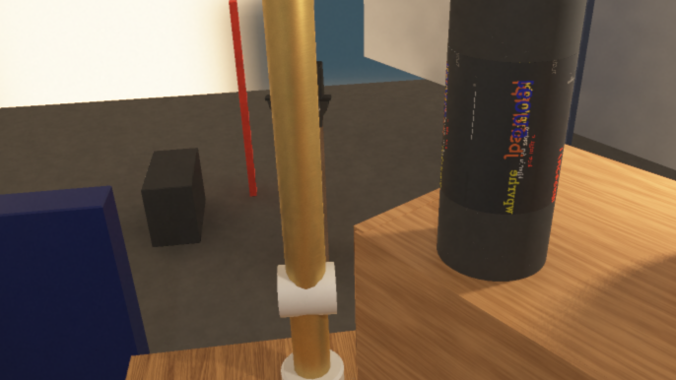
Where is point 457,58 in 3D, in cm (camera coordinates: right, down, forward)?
(5.5, -6.0, 28.1)

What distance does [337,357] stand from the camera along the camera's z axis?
87.9 centimetres

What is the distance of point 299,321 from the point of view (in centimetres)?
80.0

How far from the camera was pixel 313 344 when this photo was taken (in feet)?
2.675

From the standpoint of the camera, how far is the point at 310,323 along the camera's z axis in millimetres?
799

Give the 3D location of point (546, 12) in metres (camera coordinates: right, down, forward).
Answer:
(0.086, -0.073, 0.254)

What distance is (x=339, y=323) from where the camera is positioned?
2.401 metres

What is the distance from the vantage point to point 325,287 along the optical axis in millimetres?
773

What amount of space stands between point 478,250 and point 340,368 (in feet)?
1.950

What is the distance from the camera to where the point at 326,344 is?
0.831 metres

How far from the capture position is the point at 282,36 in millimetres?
617

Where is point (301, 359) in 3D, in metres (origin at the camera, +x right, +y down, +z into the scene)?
(-0.050, 0.231, 0.832)

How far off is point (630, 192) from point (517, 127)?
0.166 m

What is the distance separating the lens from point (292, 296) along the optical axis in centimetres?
77.0
